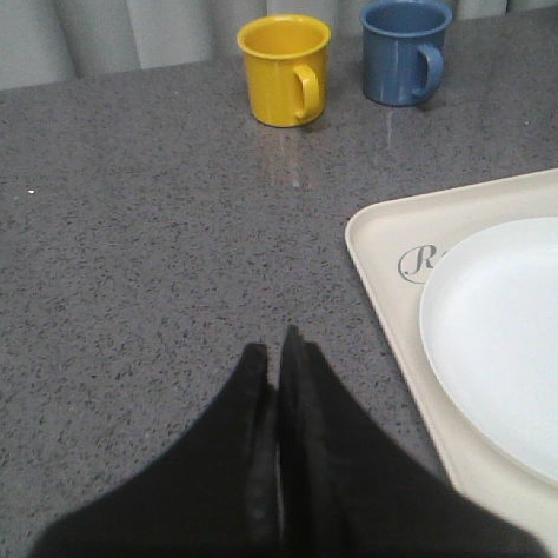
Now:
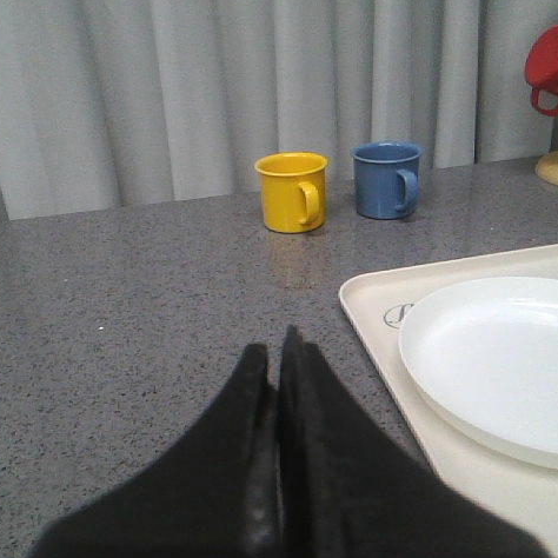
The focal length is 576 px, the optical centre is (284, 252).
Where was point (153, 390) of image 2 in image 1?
[129, 370]
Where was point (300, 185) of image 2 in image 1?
[296, 70]
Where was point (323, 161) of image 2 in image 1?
[324, 33]
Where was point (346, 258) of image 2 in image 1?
[352, 168]
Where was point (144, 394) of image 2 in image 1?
[118, 377]
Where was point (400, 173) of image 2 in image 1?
[422, 50]
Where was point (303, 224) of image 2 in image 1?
[299, 118]
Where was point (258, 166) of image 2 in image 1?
[242, 40]
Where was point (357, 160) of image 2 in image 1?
[367, 29]
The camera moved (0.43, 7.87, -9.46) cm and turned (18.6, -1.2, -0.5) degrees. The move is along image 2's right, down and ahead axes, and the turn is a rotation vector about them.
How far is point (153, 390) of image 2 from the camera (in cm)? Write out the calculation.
In image 1: (129, 370)
Lens distortion: small
Corrected for the turn = (129, 370) rotated by (-18.6, 1.2, 0.5) degrees = (120, 584)
Disparity in y = 584 - 390 = 194 px
Pixels from centre = 584 - 252 = 332 px
Depth = (focal length · move down - pixels from centre · move ahead) / disparity = (576 · 7.87 - 332 · (-9.46)) / 194 = (4533.12 - (-3140.72)) / 194 = 7673.84 / 194 = 39.6 cm
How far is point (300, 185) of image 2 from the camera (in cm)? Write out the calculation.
In image 1: (296, 70)
Lens distortion: small
Corrected for the turn = (296, 70) rotated by (-18.6, 1.2, 0.5) degrees = (308, 263)
Disparity in y = 263 - 185 = 78 px
Pixels from centre = 263 - 252 = 11 px
Depth = (focal length · move down - pixels from centre · move ahead) / disparity = (576 · 7.87 - 11 · (-9.46)) / 78 = (4533.12 - (-104.06)) / 78 = 4637.18 / 78 = 59.5 cm
